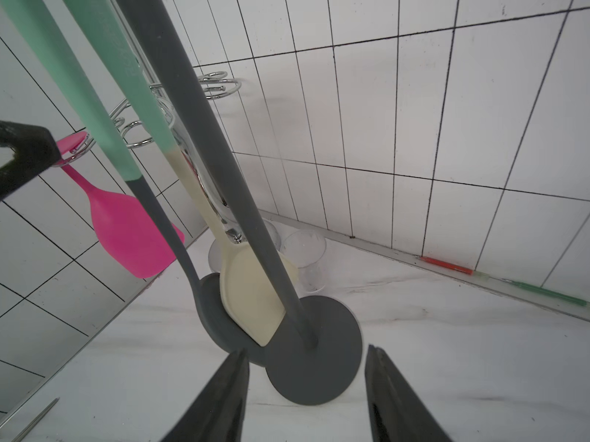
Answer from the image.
[request] Looking at this photo, is the surface at (x=442, y=399) farther from the camera than the surface at (x=54, y=187)? (yes/no)
[reply] No.
[request] Estimate the camera's range to the surface at (x=217, y=174). Round it.
[reply] Its depth is about 7 inches.
[request] Can you tell how far the surface at (x=567, y=195) is from the camera? Round it.
[reply] The camera is 10 inches from the surface at (x=567, y=195).
[request] Compute the norm of the vector from the surface at (x=567, y=195) to the surface at (x=184, y=341). Round it.
[reply] About 21 inches, straight-line.
[request] How far back from the lens is the surface at (x=184, y=341)? Round it.
[reply] I'd say 16 inches.
